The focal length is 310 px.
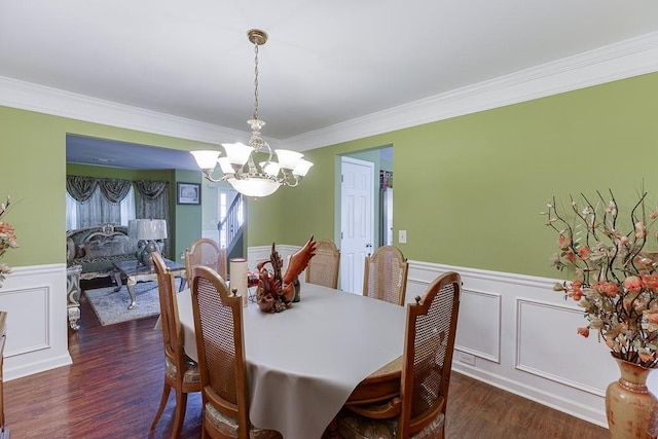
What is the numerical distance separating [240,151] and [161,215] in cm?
658

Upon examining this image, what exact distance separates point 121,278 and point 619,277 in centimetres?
660

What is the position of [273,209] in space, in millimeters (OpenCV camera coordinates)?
(-793, -148, 4496)

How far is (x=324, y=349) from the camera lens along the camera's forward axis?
1412 mm

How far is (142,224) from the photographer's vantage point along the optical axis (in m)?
4.40

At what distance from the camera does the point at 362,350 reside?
142cm

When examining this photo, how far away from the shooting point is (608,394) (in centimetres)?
148

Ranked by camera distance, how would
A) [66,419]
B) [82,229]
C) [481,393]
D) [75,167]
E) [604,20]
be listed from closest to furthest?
[604,20], [66,419], [481,393], [82,229], [75,167]

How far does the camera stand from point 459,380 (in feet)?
8.54

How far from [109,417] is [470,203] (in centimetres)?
313

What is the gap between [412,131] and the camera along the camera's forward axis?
310 centimetres

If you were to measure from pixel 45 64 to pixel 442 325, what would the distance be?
3.13 meters

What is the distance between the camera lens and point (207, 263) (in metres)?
2.91

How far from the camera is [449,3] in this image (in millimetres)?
1599

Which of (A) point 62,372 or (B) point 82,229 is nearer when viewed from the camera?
(A) point 62,372

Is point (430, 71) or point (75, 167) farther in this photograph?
point (75, 167)

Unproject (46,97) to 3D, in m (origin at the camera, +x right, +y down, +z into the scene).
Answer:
(-2.46, -1.07, 2.72)

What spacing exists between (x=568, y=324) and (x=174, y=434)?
8.57ft

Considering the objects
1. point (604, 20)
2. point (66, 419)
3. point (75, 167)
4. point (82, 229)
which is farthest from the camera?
point (75, 167)

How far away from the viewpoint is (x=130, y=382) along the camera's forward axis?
252 centimetres

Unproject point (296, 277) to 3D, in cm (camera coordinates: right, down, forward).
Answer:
(-21, 37, 202)

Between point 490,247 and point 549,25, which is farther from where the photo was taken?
point 490,247

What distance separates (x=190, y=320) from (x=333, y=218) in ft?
7.79
